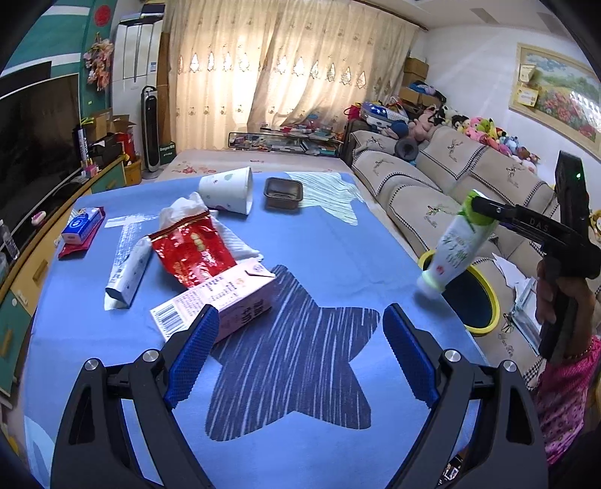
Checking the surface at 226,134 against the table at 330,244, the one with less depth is the table at 330,244.
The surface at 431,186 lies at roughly 1.58m from the camera.
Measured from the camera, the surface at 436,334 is 0.25m away.
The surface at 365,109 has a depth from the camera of 2.06m.
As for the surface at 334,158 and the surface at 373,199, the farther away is the surface at 334,158.
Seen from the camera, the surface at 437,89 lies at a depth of 1.86m.
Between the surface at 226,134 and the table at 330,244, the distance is 2.68m.
